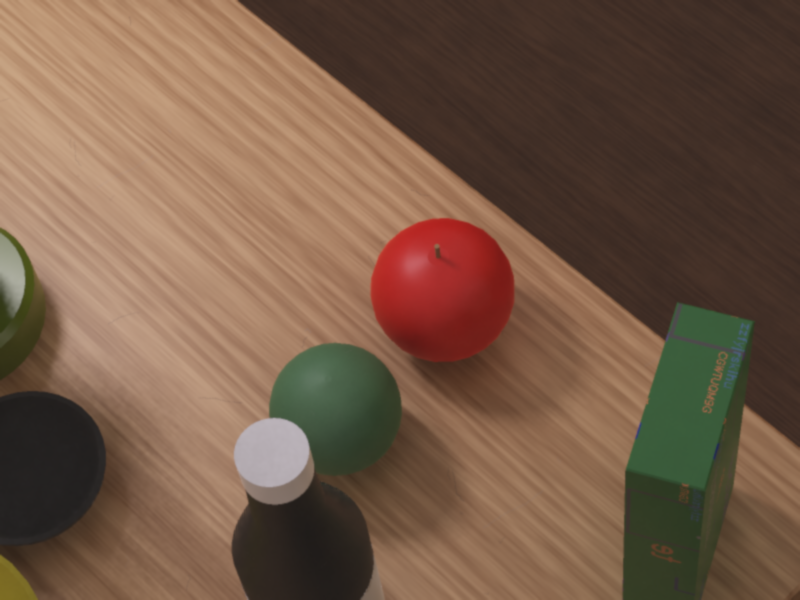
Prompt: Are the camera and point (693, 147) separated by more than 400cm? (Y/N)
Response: N.

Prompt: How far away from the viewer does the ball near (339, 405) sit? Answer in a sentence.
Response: It's 104.9cm away.

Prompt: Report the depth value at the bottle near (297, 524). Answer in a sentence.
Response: It's 88.1cm away.

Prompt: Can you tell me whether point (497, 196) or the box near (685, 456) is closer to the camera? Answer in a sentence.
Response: That's the box near (685, 456).

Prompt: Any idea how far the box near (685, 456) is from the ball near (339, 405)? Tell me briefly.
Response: Straight line: 21.1cm.

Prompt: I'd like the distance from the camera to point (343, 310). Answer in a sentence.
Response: The camera is 114.8cm from point (343, 310).

